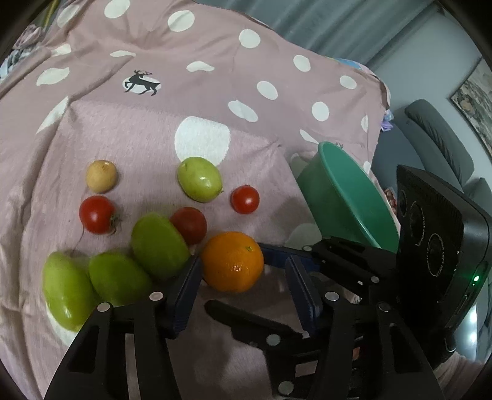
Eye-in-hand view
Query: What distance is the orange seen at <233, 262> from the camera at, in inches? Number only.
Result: 4.5
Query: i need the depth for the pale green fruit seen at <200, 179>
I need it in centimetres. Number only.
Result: 15.7
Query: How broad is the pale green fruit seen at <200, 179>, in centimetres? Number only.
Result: 4.5
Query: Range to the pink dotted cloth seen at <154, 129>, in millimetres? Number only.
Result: 167
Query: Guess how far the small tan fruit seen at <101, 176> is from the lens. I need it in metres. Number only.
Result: 0.114
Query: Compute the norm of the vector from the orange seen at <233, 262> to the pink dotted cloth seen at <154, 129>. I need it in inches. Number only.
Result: 6.0
